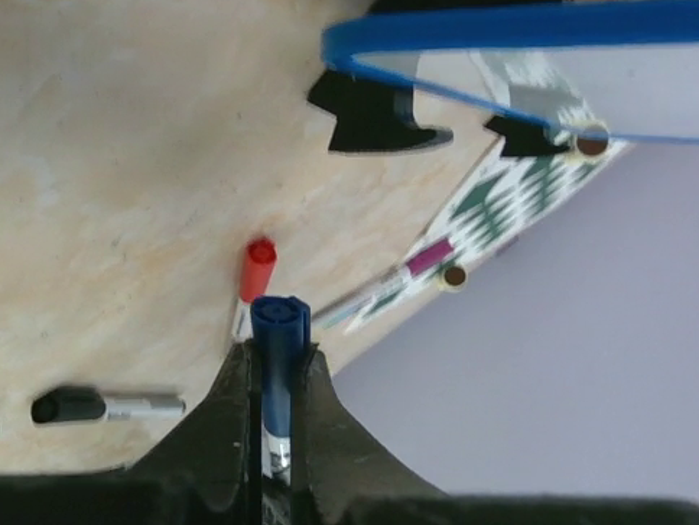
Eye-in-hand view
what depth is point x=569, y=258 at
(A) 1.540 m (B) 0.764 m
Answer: (B)
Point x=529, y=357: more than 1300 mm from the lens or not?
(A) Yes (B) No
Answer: (B)
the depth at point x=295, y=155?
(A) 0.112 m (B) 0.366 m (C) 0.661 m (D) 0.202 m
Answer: (D)
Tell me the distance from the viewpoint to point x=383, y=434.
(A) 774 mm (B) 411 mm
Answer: (A)
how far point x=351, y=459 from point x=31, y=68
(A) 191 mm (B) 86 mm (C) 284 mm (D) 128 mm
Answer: (B)
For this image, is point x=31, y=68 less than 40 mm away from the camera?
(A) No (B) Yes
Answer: (A)
